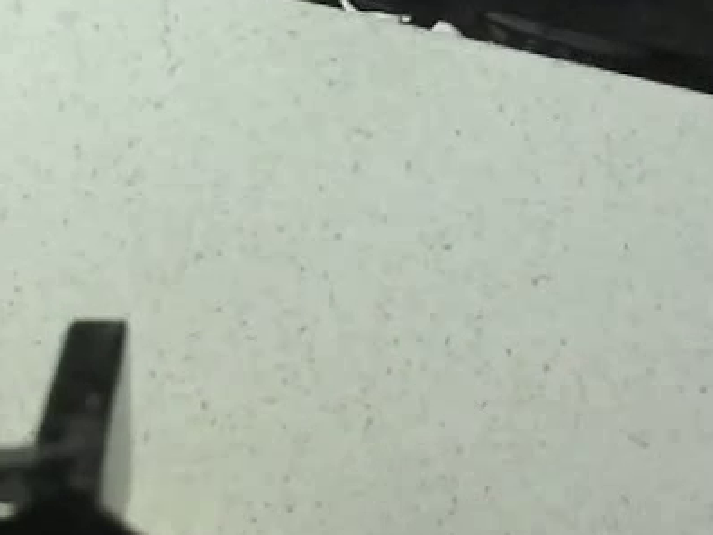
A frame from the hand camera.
From the viewpoint of this photo, the point at (575,462) is 17.7 inches away.
The point at (618,375) is at a depth of 17.8 inches.
The depth of the point at (411,188) is 17.3 inches.
The z-distance from the camera to the point at (638,332) is 17.8 inches.
The estimated depth of the point at (487,438) from the camera is 17.5 inches.
The range from the camera to the point at (69,501) is 4.5 inches.
